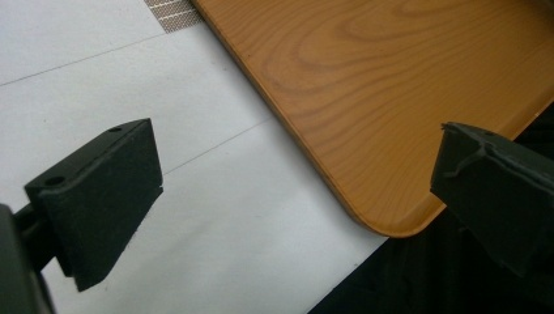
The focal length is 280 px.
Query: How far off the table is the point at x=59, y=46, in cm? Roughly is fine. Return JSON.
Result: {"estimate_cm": 0}
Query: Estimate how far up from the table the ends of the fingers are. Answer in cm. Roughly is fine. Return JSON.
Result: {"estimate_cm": 7}
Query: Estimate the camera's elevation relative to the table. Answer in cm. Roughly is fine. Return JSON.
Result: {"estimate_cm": 16}
